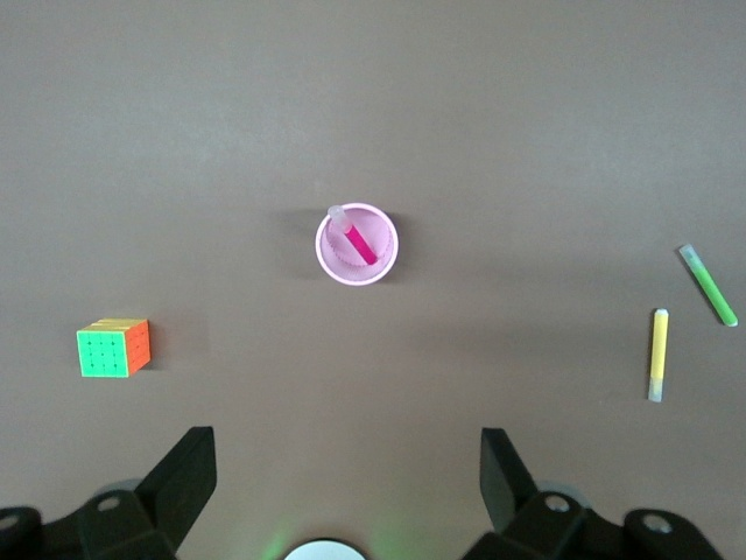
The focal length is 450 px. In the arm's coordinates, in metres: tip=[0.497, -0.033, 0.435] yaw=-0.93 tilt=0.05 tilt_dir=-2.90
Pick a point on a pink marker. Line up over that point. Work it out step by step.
Pink marker: pixel (343, 222)
Spot straight below the gripper: (374, 288)
Error right in the image ≈ -0.028 m
Error up in the image ≈ 0.087 m
Image right, in the arm's axes = (cos(yaw), sin(yaw)) = (cos(-0.93), sin(-0.93)) = (0.598, -0.802)
Image up, in the arm's axes = (-sin(yaw), cos(yaw)) = (0.802, 0.598)
Move = error right × image right + error up × image up = -0.028 × (0.598, -0.802) + 0.087 × (0.802, 0.598) = (0.053, 0.074) m
Goal = tip + move = (0.497, -0.033) + (0.053, 0.074) = (0.550, 0.041) m
Length of the move = √(0.053² + 0.074²) = 0.091 m
Lined up before moving (within 0.02 m)? 0.091 ≥ 0.02, so no
